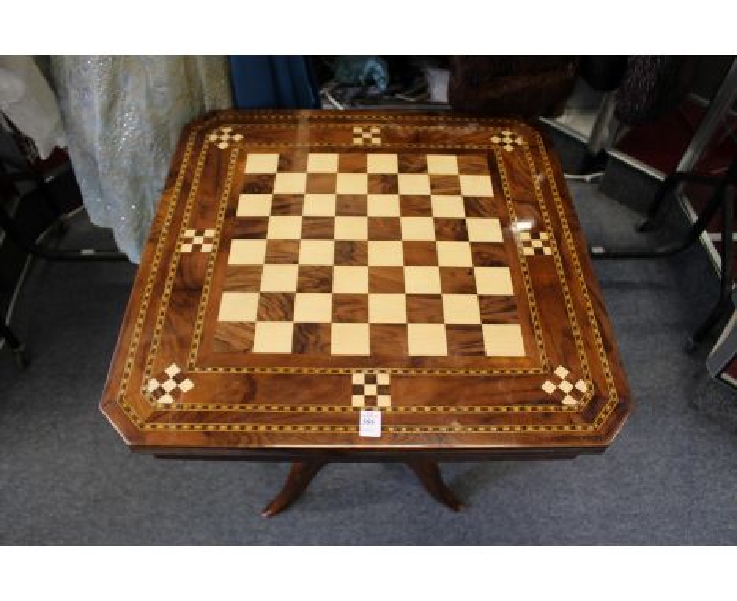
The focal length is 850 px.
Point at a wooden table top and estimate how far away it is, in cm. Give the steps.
Position in the image: (366, 291)
Endpoints: (134, 291), (597, 296)
Apparent size = √((597 - 134)² + (296 - 291)²) = 463 px
Physical size ≈ 74.0 cm
Depth = focal length × physical size / apparent size = 850 × 74.0 / 463 = 135.9 cm
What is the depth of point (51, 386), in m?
1.86
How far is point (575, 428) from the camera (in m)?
1.24
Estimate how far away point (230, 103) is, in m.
1.68
